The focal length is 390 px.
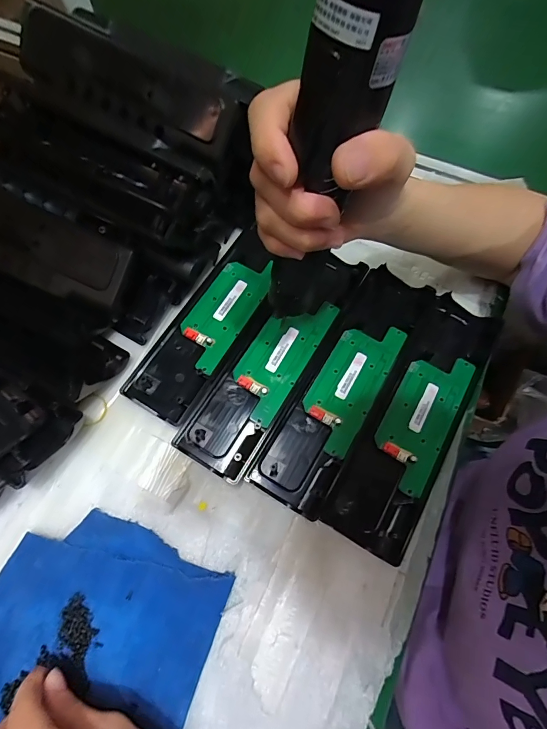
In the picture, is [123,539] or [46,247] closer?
[123,539]

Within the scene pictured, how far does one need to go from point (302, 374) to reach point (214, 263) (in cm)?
15.2

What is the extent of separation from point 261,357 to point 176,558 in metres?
0.181

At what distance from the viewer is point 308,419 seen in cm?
34.7

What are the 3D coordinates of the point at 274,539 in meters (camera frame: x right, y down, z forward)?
(0.001, 0.143, 0.314)

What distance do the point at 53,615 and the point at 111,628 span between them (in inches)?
1.74

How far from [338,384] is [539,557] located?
0.186 meters

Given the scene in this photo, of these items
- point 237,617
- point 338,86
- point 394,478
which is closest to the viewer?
point 338,86

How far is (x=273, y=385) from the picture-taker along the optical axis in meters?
0.351

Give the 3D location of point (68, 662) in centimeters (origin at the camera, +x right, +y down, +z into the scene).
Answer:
(-14.7, 21.4, 27.8)

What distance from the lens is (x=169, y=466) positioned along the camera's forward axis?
0.335 m

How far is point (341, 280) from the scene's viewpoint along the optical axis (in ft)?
1.280

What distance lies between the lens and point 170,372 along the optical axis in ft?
1.190

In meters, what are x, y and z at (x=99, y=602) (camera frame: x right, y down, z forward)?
(-0.131, 0.179, 0.291)

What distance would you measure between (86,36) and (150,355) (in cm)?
29.9

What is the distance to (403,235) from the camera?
28.0 centimetres

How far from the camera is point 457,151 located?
62.6 centimetres

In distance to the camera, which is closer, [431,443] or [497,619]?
[497,619]

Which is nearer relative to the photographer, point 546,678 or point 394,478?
point 546,678

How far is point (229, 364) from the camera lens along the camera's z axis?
1.195 feet

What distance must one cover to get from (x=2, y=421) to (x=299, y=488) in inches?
9.53

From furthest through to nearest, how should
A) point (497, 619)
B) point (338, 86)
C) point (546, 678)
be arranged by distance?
point (497, 619) → point (546, 678) → point (338, 86)

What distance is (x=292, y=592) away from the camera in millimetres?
300
